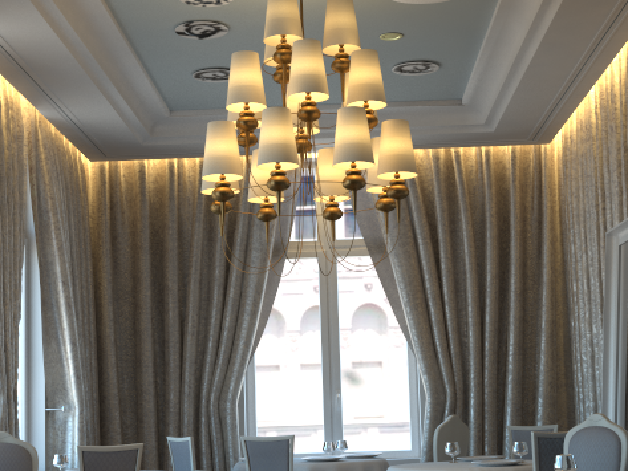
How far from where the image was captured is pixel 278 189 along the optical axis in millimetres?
7073

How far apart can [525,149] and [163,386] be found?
4.67 m

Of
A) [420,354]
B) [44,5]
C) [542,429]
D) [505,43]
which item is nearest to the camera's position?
[44,5]

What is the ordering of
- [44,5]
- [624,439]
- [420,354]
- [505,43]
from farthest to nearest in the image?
[420,354] → [505,43] → [44,5] → [624,439]

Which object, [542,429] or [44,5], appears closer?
[44,5]

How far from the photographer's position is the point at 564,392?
1246 cm

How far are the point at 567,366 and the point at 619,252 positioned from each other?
11.8 ft

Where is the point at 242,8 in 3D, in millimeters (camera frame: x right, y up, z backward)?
(-540, 1706, -8892)

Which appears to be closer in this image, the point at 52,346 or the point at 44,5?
the point at 44,5

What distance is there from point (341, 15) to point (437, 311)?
5.19 m

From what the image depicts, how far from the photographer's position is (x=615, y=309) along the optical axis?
30.0 feet

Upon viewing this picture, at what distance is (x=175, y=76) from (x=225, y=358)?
323 cm

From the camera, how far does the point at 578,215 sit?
38.7 feet

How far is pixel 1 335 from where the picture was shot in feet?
30.0

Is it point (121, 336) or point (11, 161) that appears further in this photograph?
point (121, 336)

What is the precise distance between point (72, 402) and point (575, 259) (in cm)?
515

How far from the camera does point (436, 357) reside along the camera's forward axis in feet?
40.3

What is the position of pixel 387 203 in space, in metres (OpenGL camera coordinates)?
(0.49, 0.21, -7.90)

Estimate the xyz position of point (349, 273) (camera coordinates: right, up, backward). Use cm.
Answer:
(59, -64, -1942)

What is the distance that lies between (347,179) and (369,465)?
449cm

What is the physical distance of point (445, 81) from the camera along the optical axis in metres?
11.1

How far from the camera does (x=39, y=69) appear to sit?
9.36 meters

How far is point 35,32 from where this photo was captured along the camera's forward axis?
27.8 feet
